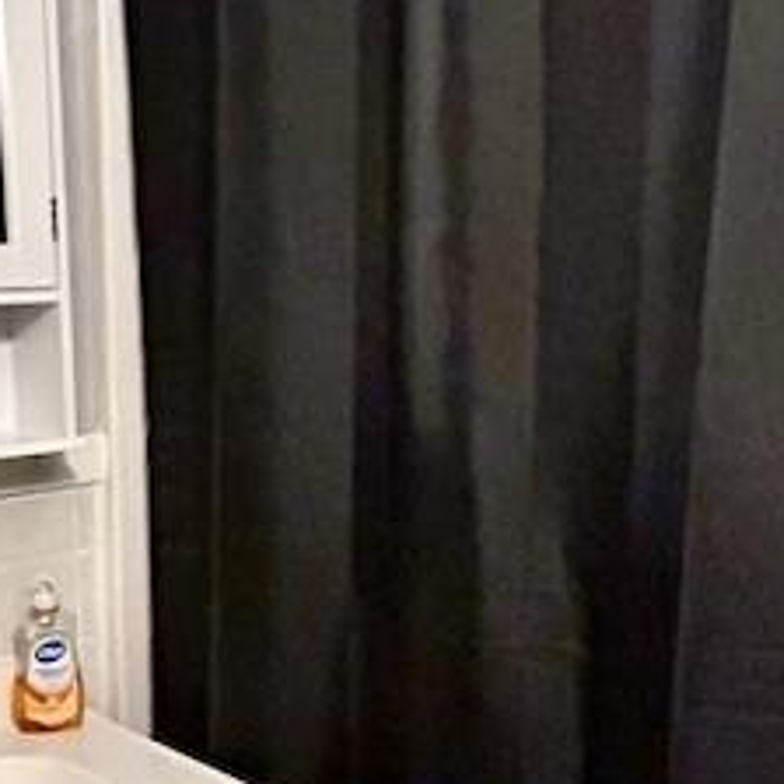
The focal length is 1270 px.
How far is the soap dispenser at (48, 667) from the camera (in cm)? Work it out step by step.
Edge pixels: (48, 581), (48, 734)
Real span ~ 17.6 cm
Span in the image = 734 - 581 = 153 px
Distance = focal length * real span / span in the image = 1270 * 17.6 / 153 = 146.1 cm
